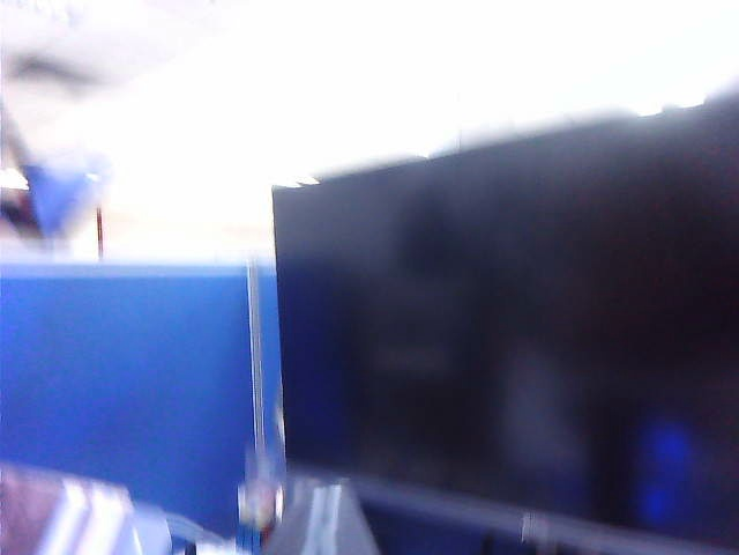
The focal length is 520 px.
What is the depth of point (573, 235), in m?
0.459
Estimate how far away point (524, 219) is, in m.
0.483
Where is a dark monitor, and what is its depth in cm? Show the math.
Location: (509, 315)
Endpoints: (506, 143), (506, 502)
Apparent size = 502 − 143 = 359 px
Physical size ≈ 33.7 cm
Distance = focal length × physical size / apparent size = 520 × 33.7 / 359 = 48.8 cm
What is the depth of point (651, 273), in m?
0.425
